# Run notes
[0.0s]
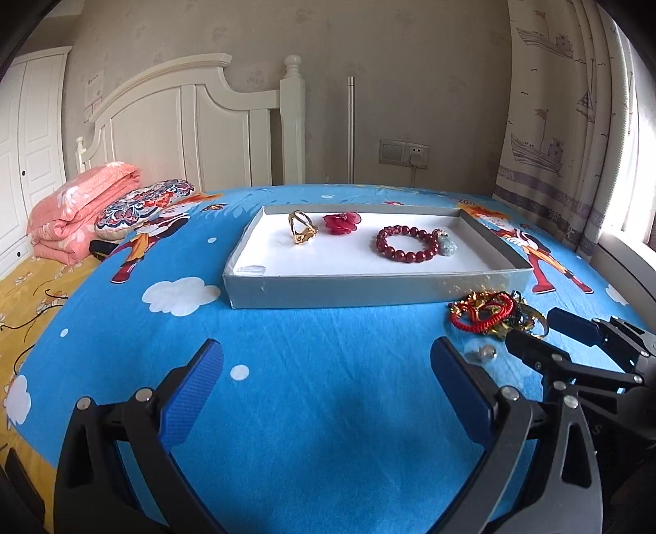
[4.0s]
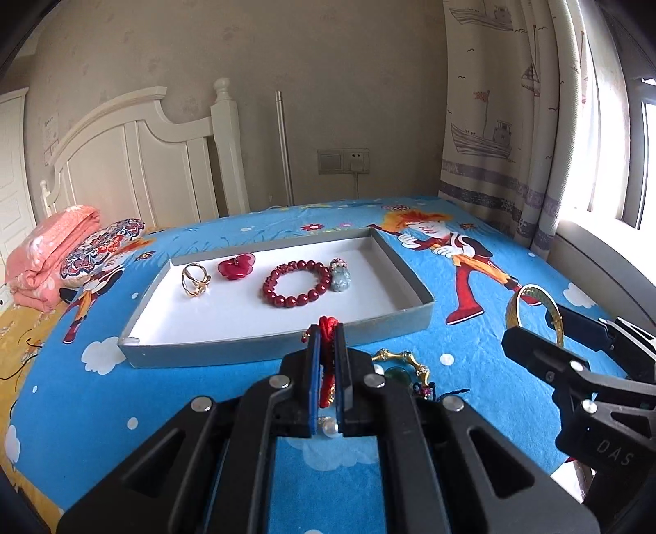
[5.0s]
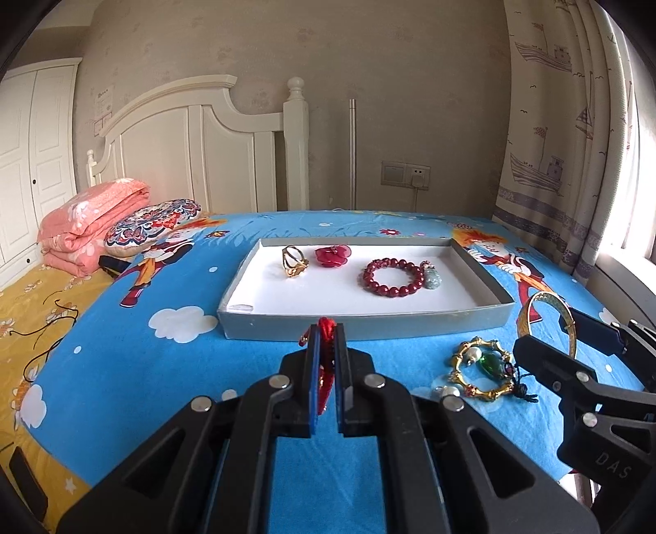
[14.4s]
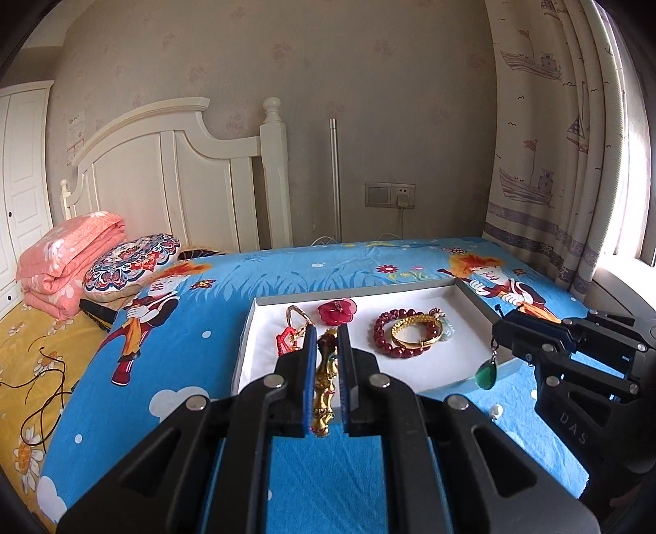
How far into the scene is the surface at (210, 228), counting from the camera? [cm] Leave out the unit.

87.9

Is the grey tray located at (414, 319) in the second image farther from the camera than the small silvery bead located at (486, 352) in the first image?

Yes.

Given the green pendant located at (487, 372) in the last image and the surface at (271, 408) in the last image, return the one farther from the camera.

green pendant located at (487, 372) in the last image

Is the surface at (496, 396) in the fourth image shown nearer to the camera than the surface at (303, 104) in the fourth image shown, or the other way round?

surface at (496, 396) in the fourth image shown

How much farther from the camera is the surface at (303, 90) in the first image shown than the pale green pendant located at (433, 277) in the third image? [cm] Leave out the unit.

40.3

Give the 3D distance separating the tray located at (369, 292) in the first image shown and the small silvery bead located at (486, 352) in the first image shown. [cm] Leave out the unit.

10.0

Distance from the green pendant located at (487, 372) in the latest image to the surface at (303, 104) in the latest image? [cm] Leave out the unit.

86.5

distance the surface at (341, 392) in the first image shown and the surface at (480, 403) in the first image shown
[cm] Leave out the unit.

8.9

